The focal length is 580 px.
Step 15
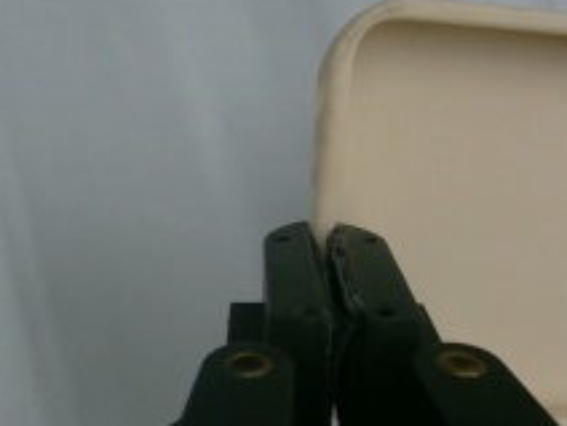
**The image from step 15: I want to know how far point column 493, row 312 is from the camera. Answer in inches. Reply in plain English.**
The distance between the lens and point column 493, row 312 is 4.0 in.

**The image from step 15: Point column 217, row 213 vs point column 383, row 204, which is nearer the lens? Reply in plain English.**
The nearer to the camera, of point column 217, row 213 and point column 383, row 204, is point column 383, row 204.

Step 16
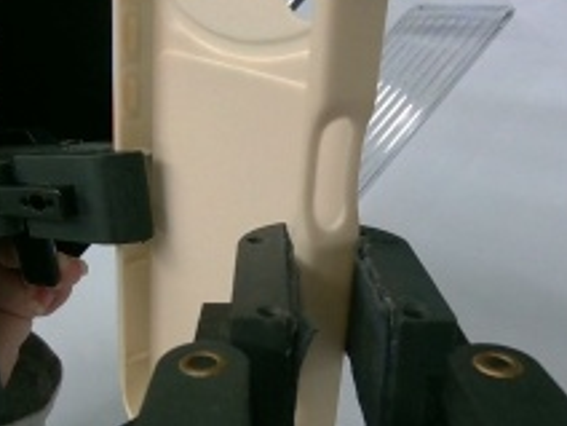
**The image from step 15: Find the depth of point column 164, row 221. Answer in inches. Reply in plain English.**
The camera sees point column 164, row 221 at a depth of 7.0 in.

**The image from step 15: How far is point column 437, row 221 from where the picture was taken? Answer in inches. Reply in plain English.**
Along the camera's viewing axis, point column 437, row 221 is 3.8 in out.

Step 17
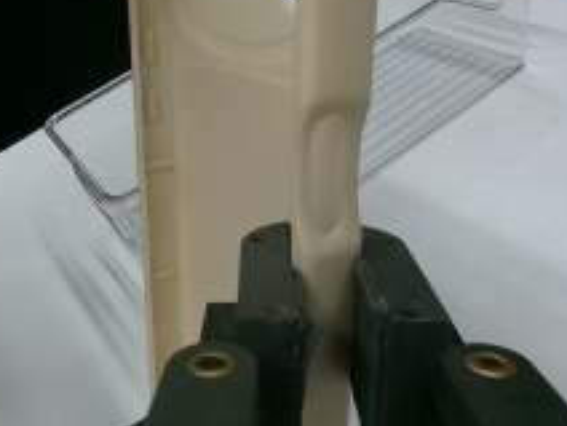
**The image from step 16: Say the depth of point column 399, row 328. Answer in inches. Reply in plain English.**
The distance from the camera to point column 399, row 328 is 2.9 in.

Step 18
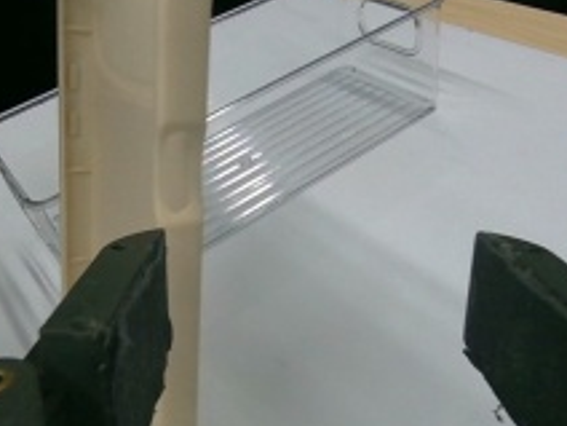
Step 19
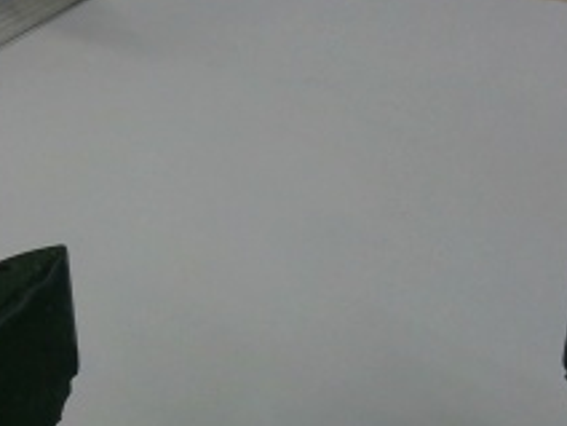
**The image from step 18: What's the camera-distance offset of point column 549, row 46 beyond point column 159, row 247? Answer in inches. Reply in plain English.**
Along the optical axis, point column 549, row 46 is offset behind point column 159, row 247 by 14.3 in.

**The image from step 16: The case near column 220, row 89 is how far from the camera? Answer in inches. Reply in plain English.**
The distance from the camera to the case near column 220, row 89 is 4.7 in.

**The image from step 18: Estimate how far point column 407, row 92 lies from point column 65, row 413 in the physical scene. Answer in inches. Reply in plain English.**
A string stretched from point column 65, row 413 to point column 407, row 92 would measure 14.3 in.

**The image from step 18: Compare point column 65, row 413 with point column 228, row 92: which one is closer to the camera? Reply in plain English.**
Weighing point column 65, row 413 against point column 228, row 92 for camera distance, the nearer is point column 65, row 413.

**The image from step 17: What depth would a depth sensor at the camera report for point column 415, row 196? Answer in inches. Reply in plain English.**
The distance from the camera to point column 415, row 196 comes out to 11.5 in.

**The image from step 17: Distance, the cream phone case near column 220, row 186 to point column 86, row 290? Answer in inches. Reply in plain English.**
The real-world distance between the cream phone case near column 220, row 186 and point column 86, row 290 is approximately 8.4 in.

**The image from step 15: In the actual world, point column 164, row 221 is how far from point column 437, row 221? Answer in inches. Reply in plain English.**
Point column 164, row 221 and point column 437, row 221 are 4.0 in apart.

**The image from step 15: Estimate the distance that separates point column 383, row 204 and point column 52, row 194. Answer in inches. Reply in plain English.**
Between point column 383, row 204 and point column 52, row 194, the distance is 4.2 in.

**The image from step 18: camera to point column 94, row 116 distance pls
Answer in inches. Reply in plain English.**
The camera sees point column 94, row 116 at a depth of 7.3 in.

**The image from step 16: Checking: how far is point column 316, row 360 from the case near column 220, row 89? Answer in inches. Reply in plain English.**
Point column 316, row 360 and the case near column 220, row 89 are 2.3 in apart.

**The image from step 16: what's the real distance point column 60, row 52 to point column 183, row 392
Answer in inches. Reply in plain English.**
Measured point to point, point column 60, row 52 and point column 183, row 392 are 34.2 in apart.

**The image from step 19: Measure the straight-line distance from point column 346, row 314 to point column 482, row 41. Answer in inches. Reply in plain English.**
Point column 346, row 314 and point column 482, row 41 are 7.6 in apart.

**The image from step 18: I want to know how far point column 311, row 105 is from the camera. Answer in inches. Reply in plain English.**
The range from the camera to point column 311, row 105 is 16.0 in.

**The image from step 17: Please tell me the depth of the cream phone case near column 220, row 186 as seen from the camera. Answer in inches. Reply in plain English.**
The camera sees the cream phone case near column 220, row 186 at a depth of 4.7 in.

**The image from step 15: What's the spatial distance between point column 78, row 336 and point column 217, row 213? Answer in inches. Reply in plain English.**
A straight line from point column 78, row 336 to point column 217, row 213 would be 2.3 in long.

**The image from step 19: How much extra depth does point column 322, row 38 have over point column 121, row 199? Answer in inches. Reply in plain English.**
Taking point column 121, row 199 as the reference, point column 322, row 38 is farther away by 3.3 in.

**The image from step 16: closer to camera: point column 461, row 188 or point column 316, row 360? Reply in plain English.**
From the camera's viewpoint, the closer of point column 461, row 188 and point column 316, row 360 is point column 316, row 360.

